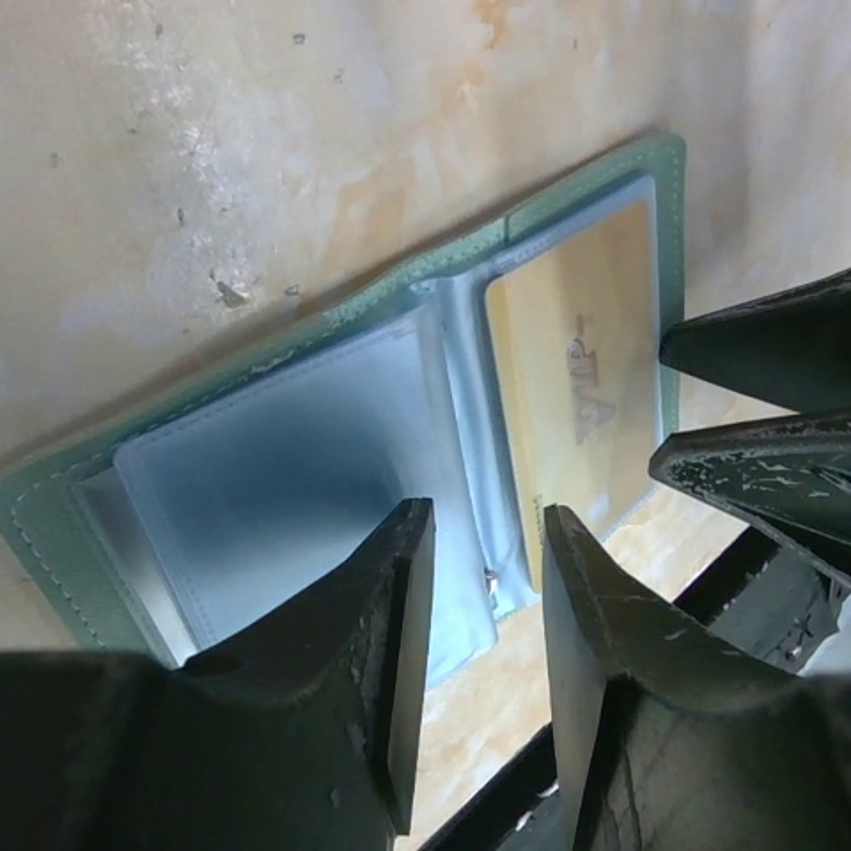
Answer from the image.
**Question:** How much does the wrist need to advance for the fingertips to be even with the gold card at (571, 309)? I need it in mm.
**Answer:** Roughly 48 millimetres.

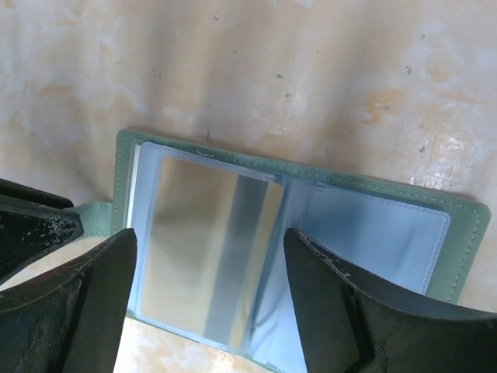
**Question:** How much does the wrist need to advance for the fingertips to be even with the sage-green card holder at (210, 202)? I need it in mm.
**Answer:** Roughly 15 millimetres.

